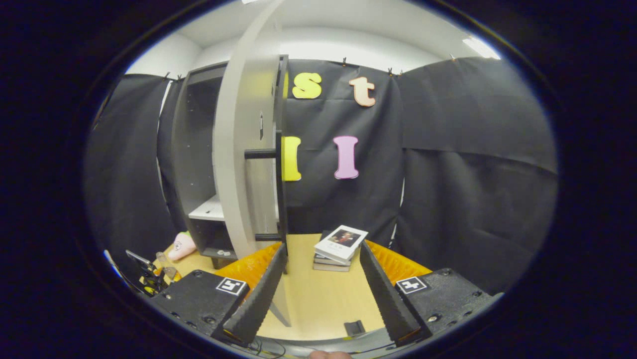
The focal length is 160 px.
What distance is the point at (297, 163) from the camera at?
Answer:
~88.0 centimetres
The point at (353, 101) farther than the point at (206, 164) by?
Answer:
~29.5 centimetres
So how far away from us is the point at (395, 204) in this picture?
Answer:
~98.2 centimetres
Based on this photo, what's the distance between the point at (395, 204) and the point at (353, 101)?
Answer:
~78.6 centimetres
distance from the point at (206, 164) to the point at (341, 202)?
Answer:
~75.8 centimetres
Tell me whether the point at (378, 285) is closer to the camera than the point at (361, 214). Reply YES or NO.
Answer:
YES
